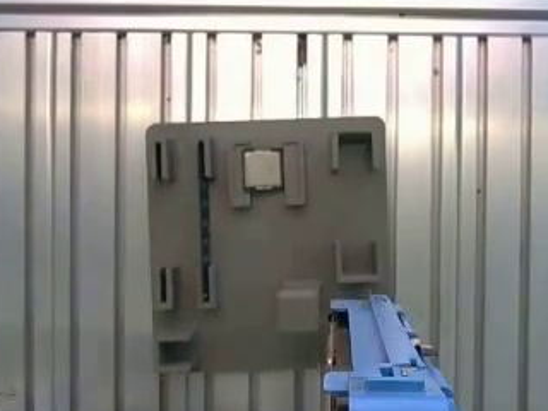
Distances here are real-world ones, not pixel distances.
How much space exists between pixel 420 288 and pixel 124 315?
0.862 ft

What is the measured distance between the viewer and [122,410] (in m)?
0.612

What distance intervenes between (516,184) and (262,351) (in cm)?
26.9

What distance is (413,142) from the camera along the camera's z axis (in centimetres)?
59.4

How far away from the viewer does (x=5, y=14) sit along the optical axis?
624 millimetres

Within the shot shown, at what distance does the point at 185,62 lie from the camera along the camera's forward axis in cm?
61.2

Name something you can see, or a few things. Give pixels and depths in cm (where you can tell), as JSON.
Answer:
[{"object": "disk", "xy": [386, 367]}, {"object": "grey fixture plate", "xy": [244, 252], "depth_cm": 59.6}]

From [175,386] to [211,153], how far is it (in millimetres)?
208

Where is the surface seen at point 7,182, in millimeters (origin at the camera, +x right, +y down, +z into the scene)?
(-233, -20, 622)

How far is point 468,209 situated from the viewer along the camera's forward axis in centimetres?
58.9

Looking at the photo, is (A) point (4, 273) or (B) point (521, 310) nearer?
(B) point (521, 310)

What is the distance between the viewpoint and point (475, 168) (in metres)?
0.590

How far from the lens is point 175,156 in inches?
23.67

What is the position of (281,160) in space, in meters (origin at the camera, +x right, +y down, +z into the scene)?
(0.008, -0.039, 0.589)

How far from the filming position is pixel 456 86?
1.945 feet

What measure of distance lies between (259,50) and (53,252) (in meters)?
0.254
